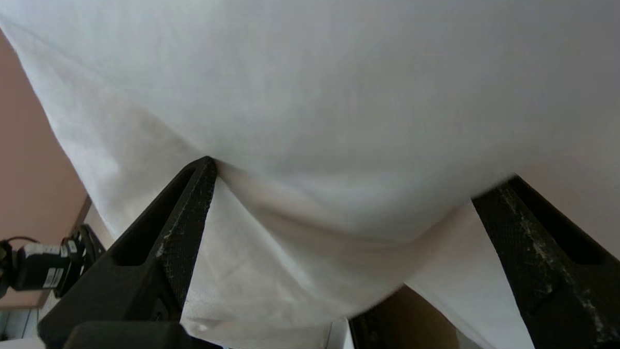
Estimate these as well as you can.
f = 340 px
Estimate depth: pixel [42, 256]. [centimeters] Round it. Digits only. 59
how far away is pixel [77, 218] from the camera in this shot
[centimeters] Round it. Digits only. 193
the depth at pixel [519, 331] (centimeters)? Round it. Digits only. 16
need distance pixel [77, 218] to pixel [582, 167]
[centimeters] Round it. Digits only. 233
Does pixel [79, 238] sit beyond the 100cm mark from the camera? no
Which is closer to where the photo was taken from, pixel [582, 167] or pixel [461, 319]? pixel [582, 167]
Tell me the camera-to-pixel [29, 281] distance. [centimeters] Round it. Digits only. 58
